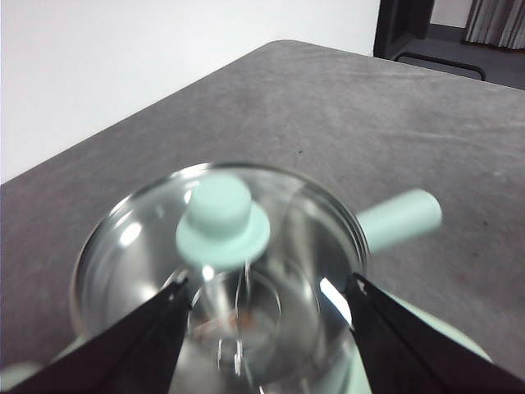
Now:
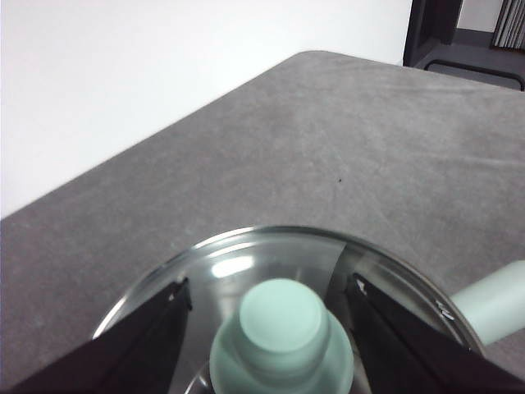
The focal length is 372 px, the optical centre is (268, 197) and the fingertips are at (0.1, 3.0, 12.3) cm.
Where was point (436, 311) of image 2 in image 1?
[339, 215]
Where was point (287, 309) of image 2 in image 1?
[224, 196]
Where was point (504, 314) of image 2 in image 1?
[394, 226]
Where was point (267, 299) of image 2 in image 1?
[211, 190]
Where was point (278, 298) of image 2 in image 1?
[219, 190]
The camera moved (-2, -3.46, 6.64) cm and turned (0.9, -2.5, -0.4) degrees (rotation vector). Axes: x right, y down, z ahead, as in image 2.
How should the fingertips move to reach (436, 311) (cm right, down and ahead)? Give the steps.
Same point in image 1: (339, 215)
Lens distortion: small
Corrected for the turn = (339, 215) rotated by (-0.9, 2.5, 0.4) degrees = (356, 222)
Disparity in y = 222 - 311 = -89 px
Pixels from centre = 222 - 197 = 25 px
Depth = (focal length · move down - pixels from centre · move ahead) / disparity = (372 · (-3.46) - 25 · 6.64) / (-89) = (-1287.12 - 166) / (-89) = -1453.12 / (-89) = 16.3 cm
Right of the camera = (x - centre x) · depth / focal length = (436 - 268) · 16.3 / 372 = 7.4 cm
Down from the camera = (y - centre y) · depth / focal length = (311 - 197) · 16.3 / 372 = 5.0 cm
Offset = (right, down, depth) - fingertips = (7.4, 5.0, 16.3) - (0.1, 3.0, 12.3) = (7.3, 2.0, 4.0) cm
Would closing now pinch that exact spot? no
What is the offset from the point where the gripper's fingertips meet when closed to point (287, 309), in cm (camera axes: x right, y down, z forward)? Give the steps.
Same point in image 1: (224, 196)
Lens distortion: small
Corrected for the turn = (224, 196) rotated by (-0.9, 2.5, 0.4) degrees = (240, 202)
Disparity in y = 202 - 309 = -107 px
Pixels from centre = 202 - 197 = 5 px
Depth = (focal length · move down - pixels from centre · move ahead) / disparity = (372 · (-3.46) - 5 · 6.64) / (-107) = (-1287.12 - 33.2) / (-107) = -1320.32 / (-107) = 12.3 cm
Right of the camera = (x - centre x) · depth / focal length = (287 - 268) · 12.3 / 372 = 0.6 cm
Down from the camera = (y - centre y) · depth / focal length = (309 - 197) · 12.3 / 372 = 3.7 cm
Offset = (right, down, depth) - fingertips = (0.6, 3.7, 12.3) - (0.1, 3.0, 12.3) = (0.5, 0.7, 0.0) cm
Would closing now pinch that exact spot? yes
